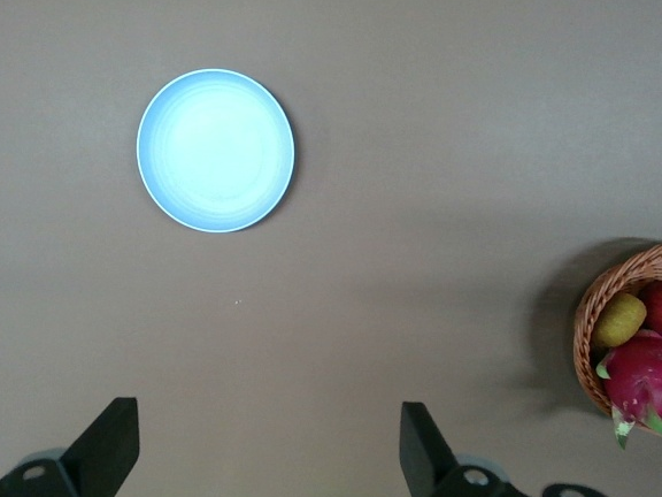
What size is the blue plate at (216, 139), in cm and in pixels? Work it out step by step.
Actual span: about 19.9 cm
Edges: (215, 69), (215, 231)
Apparent span = 231 - 69 = 162 px
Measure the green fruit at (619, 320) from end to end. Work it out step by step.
Actual span: about 6.9 cm
Edges: (604, 347), (634, 297)
Apparent span = sqrt((634 - 604)^2 + (347 - 297)^2) = 58 px
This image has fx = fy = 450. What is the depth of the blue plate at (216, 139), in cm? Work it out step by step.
Distance = focal length * actual span / apparent span = 450 * 19.9 / 162 = 55.3 cm
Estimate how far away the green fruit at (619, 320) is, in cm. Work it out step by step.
Distance = focal length * actual span / apparent span = 450 * 6.9 / 58 = 53.5 cm
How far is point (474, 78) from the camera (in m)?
0.541
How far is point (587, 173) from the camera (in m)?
0.555
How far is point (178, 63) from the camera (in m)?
0.557
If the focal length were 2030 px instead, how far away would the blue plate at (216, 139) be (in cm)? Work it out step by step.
Distance = focal length * actual span / apparent span = 2030 * 19.9 / 162 = 249.4 cm
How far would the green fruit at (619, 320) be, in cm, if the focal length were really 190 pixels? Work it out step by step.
Distance = focal length * actual span / apparent span = 190 * 6.9 / 58 = 22.6 cm
